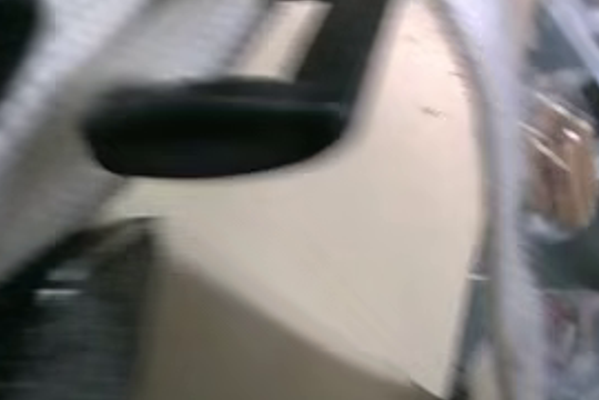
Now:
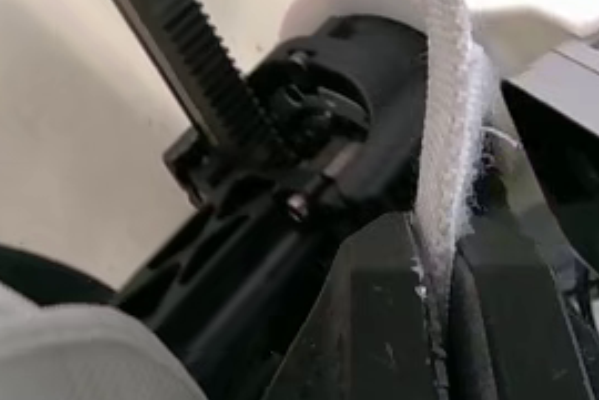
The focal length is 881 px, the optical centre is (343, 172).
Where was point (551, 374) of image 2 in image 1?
on the gripper
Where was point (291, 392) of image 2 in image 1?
on the gripper
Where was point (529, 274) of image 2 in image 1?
on the gripper
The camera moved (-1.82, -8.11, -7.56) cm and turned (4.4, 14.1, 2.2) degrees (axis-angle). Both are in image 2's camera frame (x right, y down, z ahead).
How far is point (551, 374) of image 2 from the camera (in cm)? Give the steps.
Match in image 1: it moves with the camera, so can't triangulate
Depth by eye ≈ 6.8 cm
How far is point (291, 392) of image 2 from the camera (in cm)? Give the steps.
Match in image 1: it moves with the camera, so can't triangulate
Depth by eye ≈ 7.0 cm
